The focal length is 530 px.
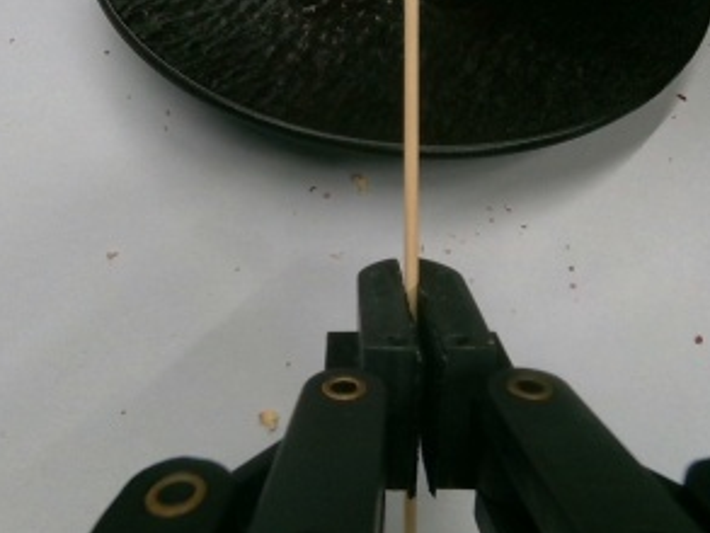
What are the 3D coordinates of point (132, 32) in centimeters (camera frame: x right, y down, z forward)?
(-6.2, -6.5, 14.5)

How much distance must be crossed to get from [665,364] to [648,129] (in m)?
0.08

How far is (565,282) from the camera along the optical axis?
14.4cm

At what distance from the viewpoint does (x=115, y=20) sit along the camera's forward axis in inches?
5.81

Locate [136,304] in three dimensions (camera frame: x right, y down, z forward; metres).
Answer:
(-0.056, 0.010, 0.135)

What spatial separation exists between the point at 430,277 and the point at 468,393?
2.6 centimetres

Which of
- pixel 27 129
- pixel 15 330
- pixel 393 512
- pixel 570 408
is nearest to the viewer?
pixel 570 408

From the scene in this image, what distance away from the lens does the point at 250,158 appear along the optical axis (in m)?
0.16

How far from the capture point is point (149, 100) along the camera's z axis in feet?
0.54

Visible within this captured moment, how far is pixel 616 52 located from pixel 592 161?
0.03 meters

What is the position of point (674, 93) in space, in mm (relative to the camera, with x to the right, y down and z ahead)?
(108, -59, 179)

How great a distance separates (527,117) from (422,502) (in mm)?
102

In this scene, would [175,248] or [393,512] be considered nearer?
[393,512]

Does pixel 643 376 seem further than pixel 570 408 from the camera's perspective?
Yes

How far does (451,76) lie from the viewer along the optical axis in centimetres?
16.0

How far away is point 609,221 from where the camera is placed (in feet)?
0.51

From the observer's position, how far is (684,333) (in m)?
0.14

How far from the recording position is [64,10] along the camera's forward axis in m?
0.18

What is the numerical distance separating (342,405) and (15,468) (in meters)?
0.09

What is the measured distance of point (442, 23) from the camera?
0.17 m

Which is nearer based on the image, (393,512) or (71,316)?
(393,512)

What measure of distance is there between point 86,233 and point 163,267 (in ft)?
0.08

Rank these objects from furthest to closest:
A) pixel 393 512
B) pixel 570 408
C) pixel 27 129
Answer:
1. pixel 27 129
2. pixel 393 512
3. pixel 570 408
